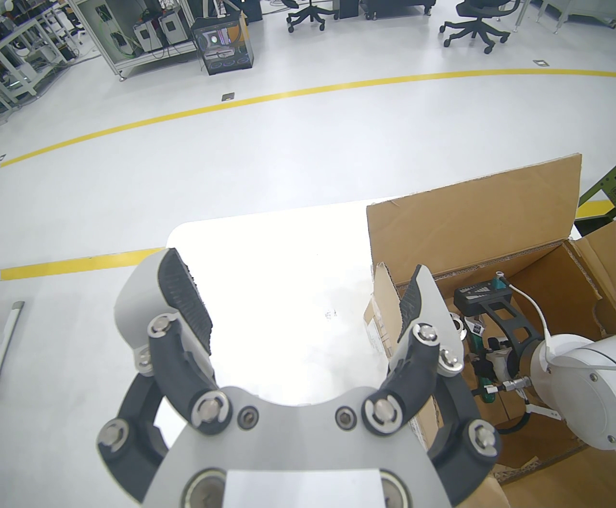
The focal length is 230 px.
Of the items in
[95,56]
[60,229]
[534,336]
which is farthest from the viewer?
[95,56]

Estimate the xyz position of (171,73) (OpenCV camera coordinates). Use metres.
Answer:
(-1.387, -1.983, 2.352)

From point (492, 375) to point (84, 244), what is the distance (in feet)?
6.62

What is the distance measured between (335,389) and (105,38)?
3701 mm

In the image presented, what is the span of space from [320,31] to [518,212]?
3362mm

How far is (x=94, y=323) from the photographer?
1166 mm

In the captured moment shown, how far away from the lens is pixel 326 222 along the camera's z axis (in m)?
0.57

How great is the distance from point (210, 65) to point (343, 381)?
114.30 inches

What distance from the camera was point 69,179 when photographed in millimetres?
1736

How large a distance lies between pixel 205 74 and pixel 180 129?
904 millimetres

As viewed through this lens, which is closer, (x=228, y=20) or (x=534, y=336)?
(x=534, y=336)

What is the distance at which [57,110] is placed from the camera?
2.35 m

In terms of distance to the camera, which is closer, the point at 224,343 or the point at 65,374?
the point at 224,343

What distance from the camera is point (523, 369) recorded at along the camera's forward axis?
24.6 cm

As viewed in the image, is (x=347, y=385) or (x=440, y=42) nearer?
(x=347, y=385)

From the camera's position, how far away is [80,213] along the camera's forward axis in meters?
1.55

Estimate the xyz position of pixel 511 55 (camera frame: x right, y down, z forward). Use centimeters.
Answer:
(210.9, -200.4, 200.6)

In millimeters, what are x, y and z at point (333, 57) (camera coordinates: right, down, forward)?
(333, -1954, 2168)

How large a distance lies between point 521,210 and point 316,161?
136.4 centimetres

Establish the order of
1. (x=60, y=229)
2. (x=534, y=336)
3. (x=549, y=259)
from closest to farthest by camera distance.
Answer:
1. (x=534, y=336)
2. (x=549, y=259)
3. (x=60, y=229)

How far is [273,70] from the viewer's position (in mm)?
2148

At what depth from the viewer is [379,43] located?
2.26m

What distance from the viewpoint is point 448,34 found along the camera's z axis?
2.25 metres
